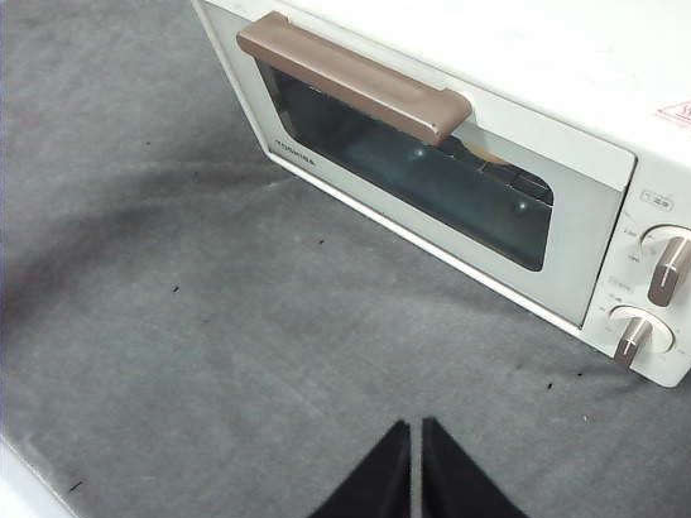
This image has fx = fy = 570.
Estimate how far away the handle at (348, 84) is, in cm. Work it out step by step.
Actual span: about 2.4 cm
Endpoints: (341, 100), (361, 56)
Span in pixels = sqrt((361 - 341)^2 + (100 - 56)^2) = 48 px
Depth = focal length * actual span / span in pixels = 570 * 2.4 / 48 = 28.5 cm
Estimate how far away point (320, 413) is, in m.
0.398
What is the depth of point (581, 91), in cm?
24.0
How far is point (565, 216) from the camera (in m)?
0.291
